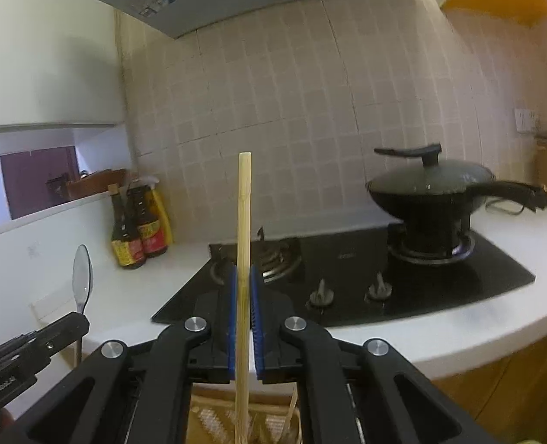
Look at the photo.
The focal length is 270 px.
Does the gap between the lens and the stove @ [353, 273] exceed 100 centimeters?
No.
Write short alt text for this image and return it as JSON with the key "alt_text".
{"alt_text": "Robot gripper at a light wooden stick in front of a kitchen counter with a gas stove and a covered pan"}
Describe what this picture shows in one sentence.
A black gripper is around a long, thin wooden stick in a kitchen, with a black gas stove, a lidded dark pan and a couple of dark bottles on a white counter behind it.
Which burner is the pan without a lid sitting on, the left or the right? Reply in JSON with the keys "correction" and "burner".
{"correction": "The pan does have a lid on it.", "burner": "right"}
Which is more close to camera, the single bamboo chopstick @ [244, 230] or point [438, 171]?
The single bamboo chopstick @ [244, 230].
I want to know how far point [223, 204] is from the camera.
90.0 centimeters.
